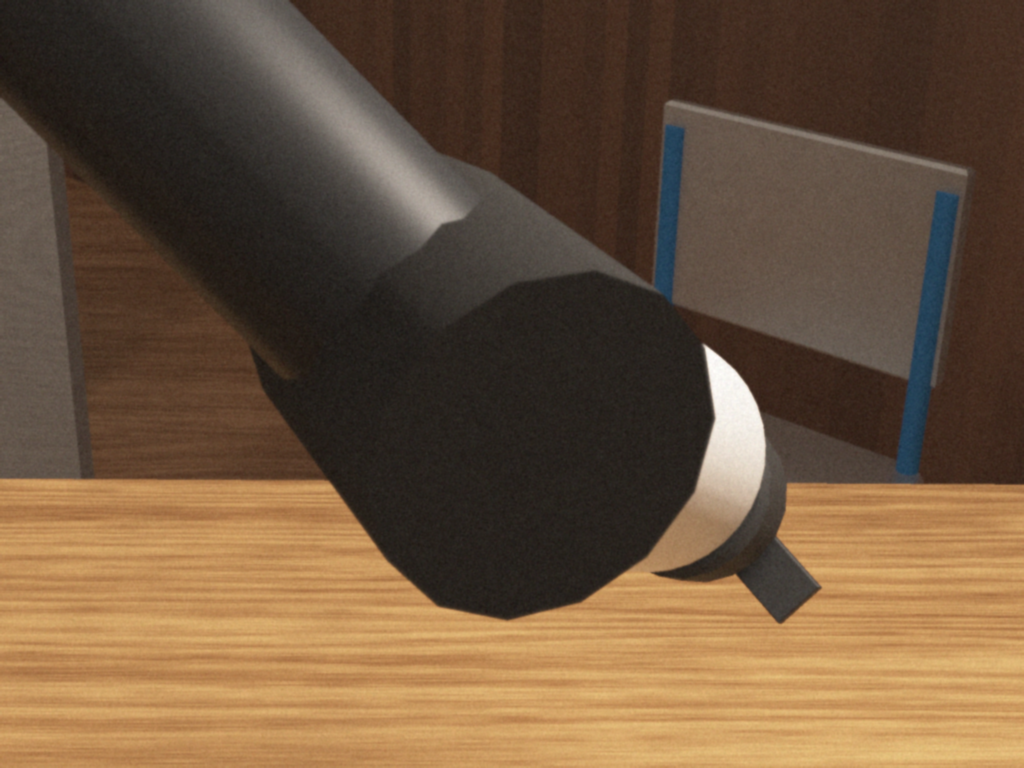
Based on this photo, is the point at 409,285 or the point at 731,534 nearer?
the point at 409,285

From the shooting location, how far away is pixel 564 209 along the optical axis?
3.22m

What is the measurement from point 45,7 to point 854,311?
1706mm

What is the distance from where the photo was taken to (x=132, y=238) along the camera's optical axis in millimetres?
3945

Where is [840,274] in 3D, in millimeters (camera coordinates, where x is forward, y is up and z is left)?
(1934, 134, -402)

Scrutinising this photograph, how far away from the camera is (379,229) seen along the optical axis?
0.32 m

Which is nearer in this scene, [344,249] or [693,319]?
[344,249]

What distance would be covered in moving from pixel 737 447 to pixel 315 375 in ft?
0.49

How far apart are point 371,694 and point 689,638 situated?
175 millimetres

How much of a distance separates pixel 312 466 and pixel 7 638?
81.19 inches

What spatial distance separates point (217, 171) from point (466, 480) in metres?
0.08

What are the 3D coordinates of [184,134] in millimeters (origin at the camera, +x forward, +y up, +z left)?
(313, 49, 65)

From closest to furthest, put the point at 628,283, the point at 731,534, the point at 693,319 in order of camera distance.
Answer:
the point at 628,283
the point at 731,534
the point at 693,319

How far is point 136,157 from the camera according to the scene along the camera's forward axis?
316 millimetres

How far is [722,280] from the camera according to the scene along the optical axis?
2.05 m

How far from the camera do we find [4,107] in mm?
1862

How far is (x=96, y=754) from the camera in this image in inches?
29.47

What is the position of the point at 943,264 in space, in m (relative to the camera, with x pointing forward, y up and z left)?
(1.830, 0.138, -0.500)

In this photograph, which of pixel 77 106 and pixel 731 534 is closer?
pixel 77 106

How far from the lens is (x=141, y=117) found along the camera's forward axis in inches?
12.32

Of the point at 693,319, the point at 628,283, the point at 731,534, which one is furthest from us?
the point at 693,319

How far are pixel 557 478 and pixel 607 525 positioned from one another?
0.060 feet

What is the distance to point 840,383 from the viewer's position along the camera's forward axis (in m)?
2.91
